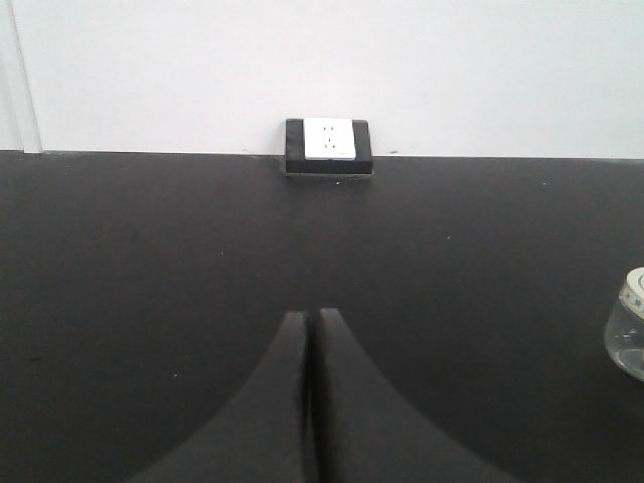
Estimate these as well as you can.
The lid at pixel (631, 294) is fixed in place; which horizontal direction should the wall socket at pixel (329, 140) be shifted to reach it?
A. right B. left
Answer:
A.
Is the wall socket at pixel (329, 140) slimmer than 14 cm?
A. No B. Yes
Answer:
B.
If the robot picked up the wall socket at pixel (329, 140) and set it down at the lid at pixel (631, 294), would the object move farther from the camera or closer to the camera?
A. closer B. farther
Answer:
A.
